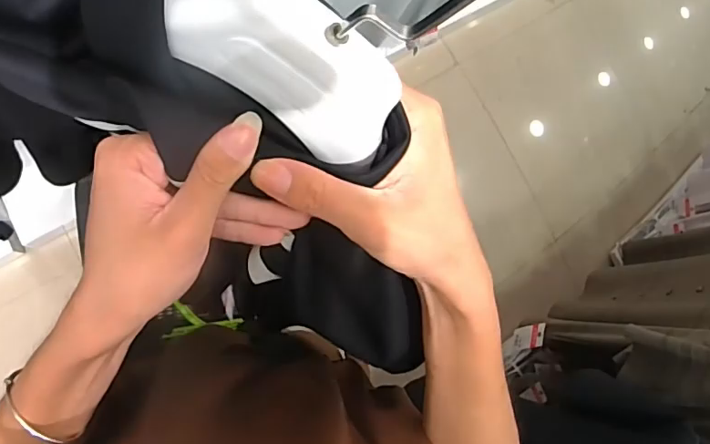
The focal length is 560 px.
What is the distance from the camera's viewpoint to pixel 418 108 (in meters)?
0.259

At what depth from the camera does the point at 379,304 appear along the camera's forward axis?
0.335 metres

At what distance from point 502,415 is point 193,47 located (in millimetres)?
285

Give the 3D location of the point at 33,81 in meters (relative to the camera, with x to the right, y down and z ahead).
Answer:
(-0.146, -0.064, 0.220)

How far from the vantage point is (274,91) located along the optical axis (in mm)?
244

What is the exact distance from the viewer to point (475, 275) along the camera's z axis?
0.278 m

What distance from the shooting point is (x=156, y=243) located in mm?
226

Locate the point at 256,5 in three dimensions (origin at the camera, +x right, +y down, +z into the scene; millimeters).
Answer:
(-35, -83, 201)

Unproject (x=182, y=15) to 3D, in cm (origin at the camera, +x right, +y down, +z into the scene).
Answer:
(-7.1, -8.9, 21.9)

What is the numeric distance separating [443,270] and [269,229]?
3.36 inches

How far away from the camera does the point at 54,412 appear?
10.34 inches

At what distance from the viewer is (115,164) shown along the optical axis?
0.218 m

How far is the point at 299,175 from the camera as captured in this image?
0.792 ft

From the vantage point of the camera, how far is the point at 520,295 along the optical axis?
5.125 ft
